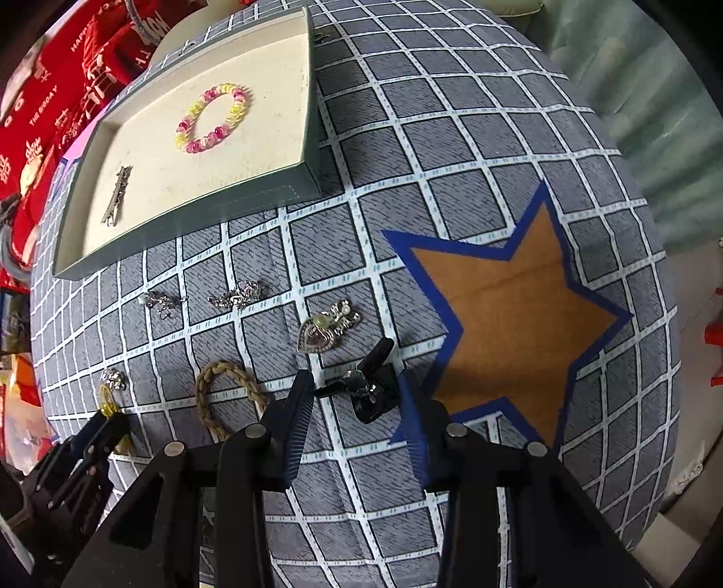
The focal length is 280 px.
From the lens, the point at (322, 515) is about 13 centimeters away.
The z-distance from the camera to the point at (262, 303) is 14 centimeters.
distance from the black hair clip seen at (368, 394) to the point at (471, 153) is roughly 14 centimeters
